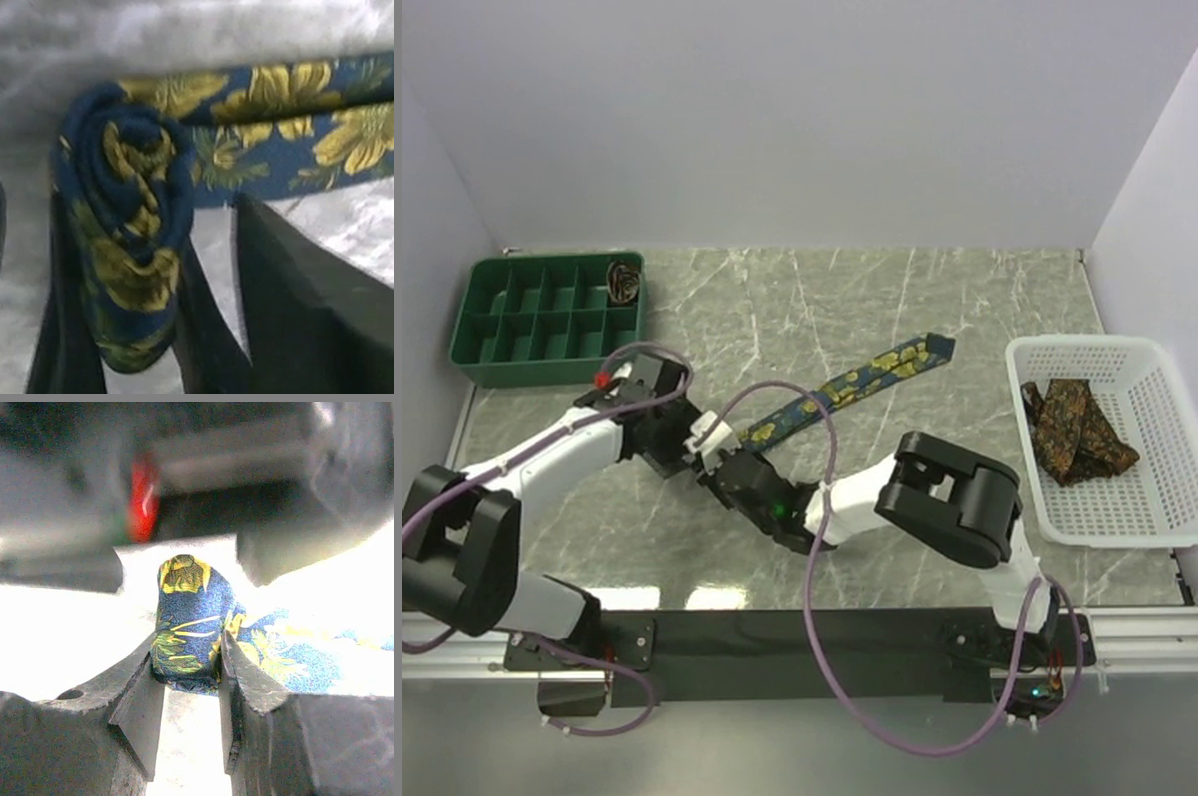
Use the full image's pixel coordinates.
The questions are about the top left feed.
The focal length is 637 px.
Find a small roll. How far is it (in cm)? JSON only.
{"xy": [129, 227], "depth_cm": 14.6}
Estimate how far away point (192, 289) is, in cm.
16.3
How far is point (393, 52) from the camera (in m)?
0.222
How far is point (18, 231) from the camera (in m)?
0.200
